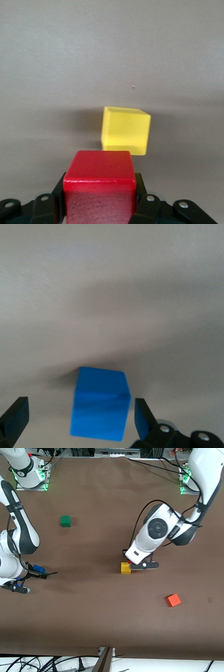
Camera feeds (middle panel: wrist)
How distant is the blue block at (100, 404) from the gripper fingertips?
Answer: Something like 1.7 centimetres.
